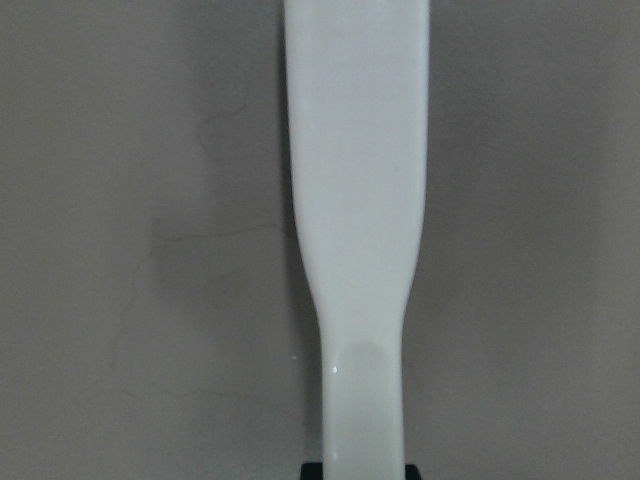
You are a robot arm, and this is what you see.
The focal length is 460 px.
Seen from the camera, the spot at (x=151, y=285) lies at a depth of 194 mm.
The spot at (x=234, y=214) has a depth from the camera of 190 mm.
In camera coordinates, the spot at (x=219, y=358) has a depth of 200 mm.
The distance of the spot at (x=219, y=358) from the spot at (x=151, y=58) is about 126 mm.
